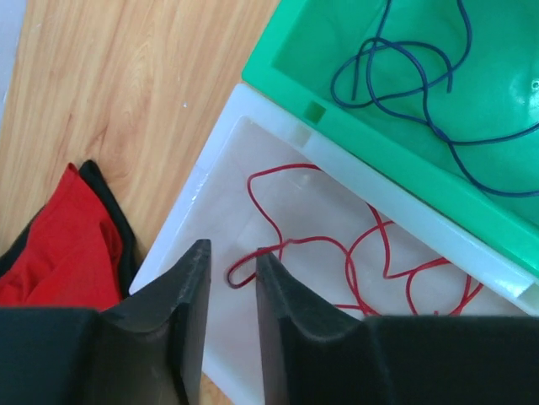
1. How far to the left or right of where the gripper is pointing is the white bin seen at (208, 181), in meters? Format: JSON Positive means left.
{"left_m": 0.011}
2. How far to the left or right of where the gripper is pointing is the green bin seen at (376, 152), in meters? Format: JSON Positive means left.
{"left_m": -0.049}
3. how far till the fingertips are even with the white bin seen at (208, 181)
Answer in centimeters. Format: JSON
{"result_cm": 3.0}
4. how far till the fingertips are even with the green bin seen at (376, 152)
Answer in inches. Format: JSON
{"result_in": 0.5}
